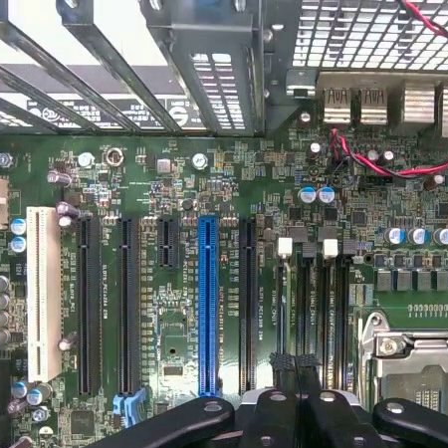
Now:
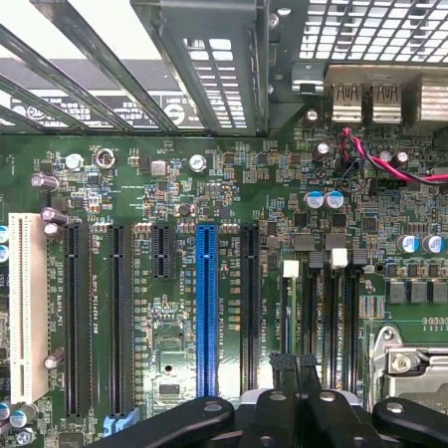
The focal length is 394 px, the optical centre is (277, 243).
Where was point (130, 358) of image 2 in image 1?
[137, 342]
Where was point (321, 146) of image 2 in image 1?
[313, 146]
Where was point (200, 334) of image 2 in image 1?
[202, 319]
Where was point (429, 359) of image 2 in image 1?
[414, 343]
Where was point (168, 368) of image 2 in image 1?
[172, 351]
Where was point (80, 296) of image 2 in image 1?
[91, 283]
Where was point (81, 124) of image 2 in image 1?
[92, 125]
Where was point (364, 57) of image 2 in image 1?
[352, 65]
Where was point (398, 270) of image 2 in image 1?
[386, 260]
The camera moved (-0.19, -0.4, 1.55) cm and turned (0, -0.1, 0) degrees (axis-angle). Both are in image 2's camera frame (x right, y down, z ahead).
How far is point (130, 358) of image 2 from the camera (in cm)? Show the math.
In image 1: (137, 342)
Lens distortion: small
Without the rotation = (137, 342) rotated by (0, 0.1, 0) degrees = (138, 342)
Parallax in y = 342 − 358 = -16 px
Pixels from centre = 342 − 243 = 99 px
Depth = (focal length × move down − pixels from centre × move ahead) / parallax = (394 × (-0.4) − 99 × 1.55) / (-16) = (-157.6 − 153.45) / (-16) = -311.05 / (-16) = 19.4 cm
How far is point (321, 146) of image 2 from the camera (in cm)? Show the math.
In image 1: (313, 146)
Lens distortion: small
Without the rotation = (313, 146) rotated by (0, 0.1, 0) degrees = (314, 146)
Parallax in x = 314 − 321 = -7 px, too small to triangulate
Estimated depth ≈ 17.8 cm
